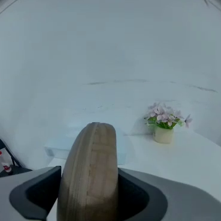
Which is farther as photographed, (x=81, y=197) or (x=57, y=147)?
(x=57, y=147)

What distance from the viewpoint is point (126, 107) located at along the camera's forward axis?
513mm

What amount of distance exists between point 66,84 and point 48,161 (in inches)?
23.73

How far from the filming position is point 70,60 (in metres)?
0.450

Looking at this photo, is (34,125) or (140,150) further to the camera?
(34,125)

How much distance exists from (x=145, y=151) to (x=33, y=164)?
2.861 feet

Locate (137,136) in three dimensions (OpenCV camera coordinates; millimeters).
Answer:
(169, 149, 536)

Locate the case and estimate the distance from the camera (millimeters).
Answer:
(89, 195), 44 millimeters

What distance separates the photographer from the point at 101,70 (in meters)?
0.476

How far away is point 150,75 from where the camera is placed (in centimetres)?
50.1

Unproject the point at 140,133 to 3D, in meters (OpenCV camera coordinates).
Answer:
(0.189, 0.132, 0.546)

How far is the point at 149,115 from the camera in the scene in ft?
1.552

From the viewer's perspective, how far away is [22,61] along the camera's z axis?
40.5 cm

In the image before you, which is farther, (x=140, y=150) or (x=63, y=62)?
(x=63, y=62)

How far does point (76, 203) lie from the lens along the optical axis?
3.9 cm

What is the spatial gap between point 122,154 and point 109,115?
25.9 cm

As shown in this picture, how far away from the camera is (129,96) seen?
1.666ft

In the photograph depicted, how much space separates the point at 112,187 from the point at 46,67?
0.621m
